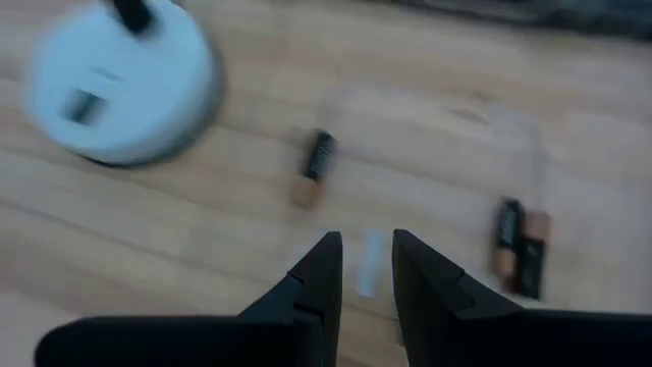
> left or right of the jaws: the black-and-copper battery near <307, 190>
left
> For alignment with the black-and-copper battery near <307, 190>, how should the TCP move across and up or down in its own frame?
left 24 millimetres / down 21 millimetres
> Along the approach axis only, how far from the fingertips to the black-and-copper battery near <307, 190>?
99 millimetres
